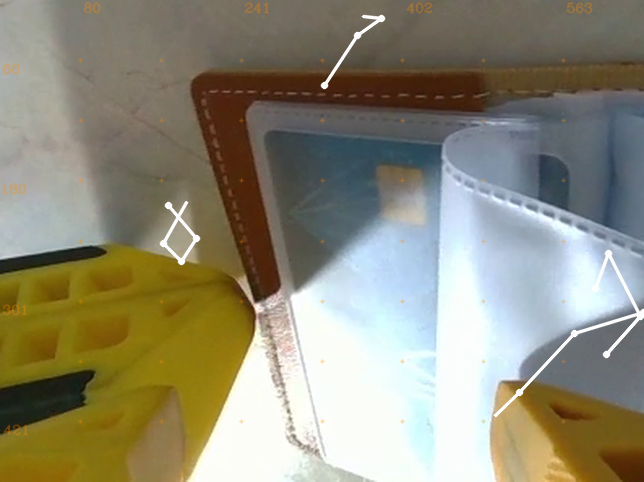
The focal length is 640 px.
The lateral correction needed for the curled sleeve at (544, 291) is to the right.
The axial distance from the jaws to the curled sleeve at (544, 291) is 0.4 in.
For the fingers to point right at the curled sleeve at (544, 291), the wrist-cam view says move up.
